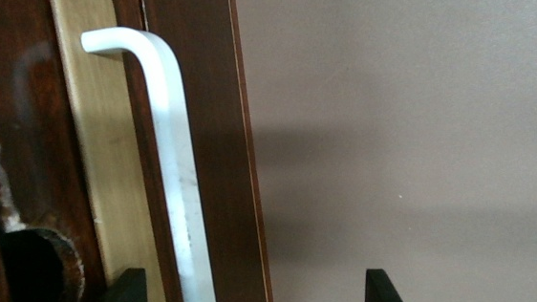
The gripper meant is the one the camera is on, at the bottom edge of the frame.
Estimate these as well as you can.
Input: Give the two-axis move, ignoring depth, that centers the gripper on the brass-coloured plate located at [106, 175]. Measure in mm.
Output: Left 54 millimeters and up 55 millimeters
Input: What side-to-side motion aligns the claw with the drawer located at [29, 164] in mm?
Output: Left 67 millimeters
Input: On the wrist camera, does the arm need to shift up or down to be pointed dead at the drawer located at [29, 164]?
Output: Up
